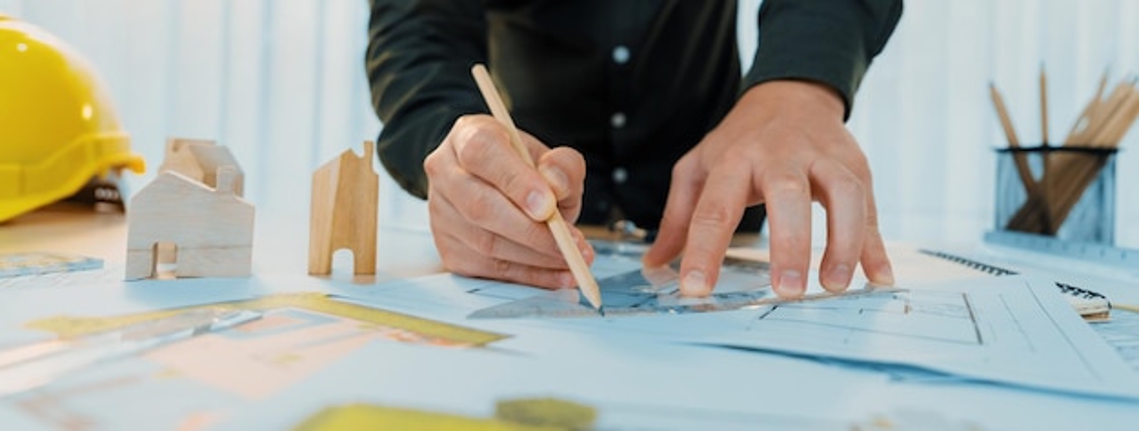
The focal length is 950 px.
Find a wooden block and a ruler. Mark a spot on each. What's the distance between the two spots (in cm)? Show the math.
Wooden block: at (344, 211), depth: about 64.9 cm
Ruler: at (661, 297), depth: about 56.9 cm
Difference across the image: about 21.4 cm
Depth difference = 64.9 - 56.9 = 8.0 cm
Straight-line distance = sqrt(difference across the image^2 + depth difference^2) = sqrt(21.4^2 + 8.0^2) = 22.8 cm
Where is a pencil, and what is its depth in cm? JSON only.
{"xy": [555, 217], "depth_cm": 57.4}
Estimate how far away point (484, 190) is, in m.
0.619
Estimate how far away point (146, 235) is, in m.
0.592
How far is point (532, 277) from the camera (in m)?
0.623
